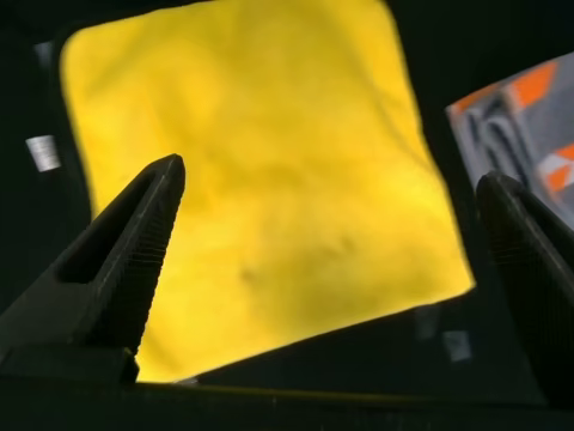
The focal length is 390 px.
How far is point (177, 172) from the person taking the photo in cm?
11.6

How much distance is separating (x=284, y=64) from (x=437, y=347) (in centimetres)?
26.3

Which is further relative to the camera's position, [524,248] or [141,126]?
[141,126]

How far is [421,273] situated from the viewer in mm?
315

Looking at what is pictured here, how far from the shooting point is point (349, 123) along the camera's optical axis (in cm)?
30.8

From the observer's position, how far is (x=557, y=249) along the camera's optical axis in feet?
0.30

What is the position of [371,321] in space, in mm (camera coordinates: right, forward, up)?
(69, 315, -86)

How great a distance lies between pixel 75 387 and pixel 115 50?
290mm

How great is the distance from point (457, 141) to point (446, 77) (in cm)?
5.8

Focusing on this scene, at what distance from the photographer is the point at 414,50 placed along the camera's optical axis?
0.33m

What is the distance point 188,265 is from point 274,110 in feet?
0.44

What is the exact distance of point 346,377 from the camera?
1.014ft

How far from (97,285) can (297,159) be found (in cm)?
23.9

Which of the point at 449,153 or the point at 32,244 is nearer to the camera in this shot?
the point at 32,244

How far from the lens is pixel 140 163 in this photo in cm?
28.0

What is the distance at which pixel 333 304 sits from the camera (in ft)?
1.00

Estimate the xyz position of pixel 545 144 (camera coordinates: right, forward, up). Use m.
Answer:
(0.223, 0.329, 0.061)

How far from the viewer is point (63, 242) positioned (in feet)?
0.92

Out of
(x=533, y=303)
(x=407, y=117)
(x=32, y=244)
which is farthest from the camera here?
(x=407, y=117)

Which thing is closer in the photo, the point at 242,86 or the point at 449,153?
the point at 242,86

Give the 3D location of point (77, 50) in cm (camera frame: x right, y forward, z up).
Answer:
(-15.6, 28.5, 12.2)

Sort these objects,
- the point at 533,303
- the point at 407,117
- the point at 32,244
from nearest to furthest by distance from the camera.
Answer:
the point at 533,303
the point at 32,244
the point at 407,117

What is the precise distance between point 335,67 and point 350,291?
0.18m
